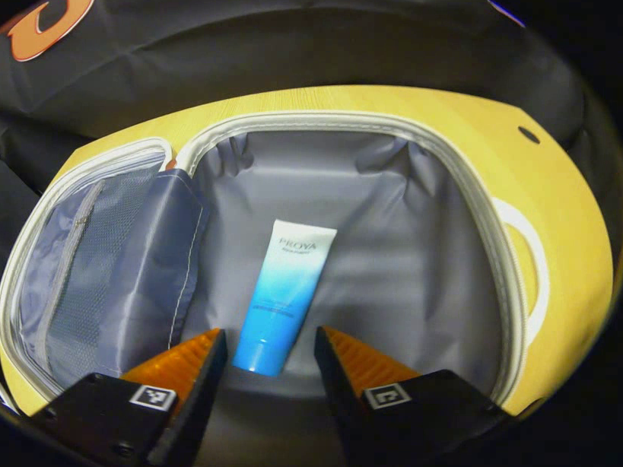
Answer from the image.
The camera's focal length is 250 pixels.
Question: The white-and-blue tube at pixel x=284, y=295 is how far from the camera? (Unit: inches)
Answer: 6 inches

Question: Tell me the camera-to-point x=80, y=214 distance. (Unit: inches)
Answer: 6 inches

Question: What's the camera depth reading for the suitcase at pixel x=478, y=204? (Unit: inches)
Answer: 5 inches

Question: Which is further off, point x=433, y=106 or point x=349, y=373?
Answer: point x=433, y=106

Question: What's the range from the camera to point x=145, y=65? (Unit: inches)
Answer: 9 inches

